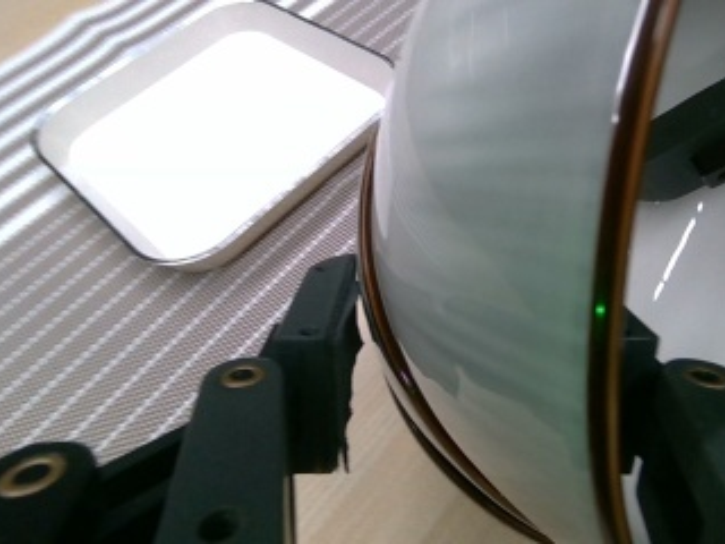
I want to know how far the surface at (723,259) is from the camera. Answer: 18.0 centimeters
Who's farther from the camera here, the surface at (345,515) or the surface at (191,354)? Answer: the surface at (191,354)
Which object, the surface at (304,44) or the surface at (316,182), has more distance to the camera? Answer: the surface at (304,44)
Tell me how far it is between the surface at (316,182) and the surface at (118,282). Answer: 9.8 centimeters
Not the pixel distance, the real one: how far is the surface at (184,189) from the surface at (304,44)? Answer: 11.2 centimeters
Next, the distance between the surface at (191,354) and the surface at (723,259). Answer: 21.3 centimeters
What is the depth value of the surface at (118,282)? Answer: 22.8 centimeters
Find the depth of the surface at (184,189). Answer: 24.9 centimeters
